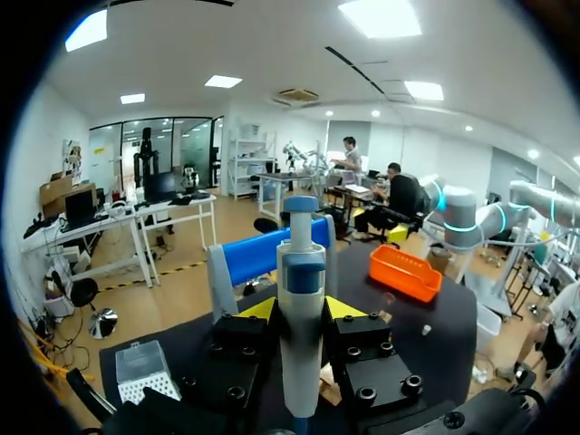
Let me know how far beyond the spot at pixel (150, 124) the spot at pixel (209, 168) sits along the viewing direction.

1.82 metres.

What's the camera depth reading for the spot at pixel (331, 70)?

2.21 metres.

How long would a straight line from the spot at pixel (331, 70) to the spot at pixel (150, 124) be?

4.76 metres.

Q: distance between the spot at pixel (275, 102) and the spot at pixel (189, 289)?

4.82 metres.

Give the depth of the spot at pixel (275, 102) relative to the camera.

4.35 metres.

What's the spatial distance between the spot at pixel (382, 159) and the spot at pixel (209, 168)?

5.25 metres.

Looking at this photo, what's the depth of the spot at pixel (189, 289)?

1.51 metres.

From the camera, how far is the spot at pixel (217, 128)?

4.99 metres.

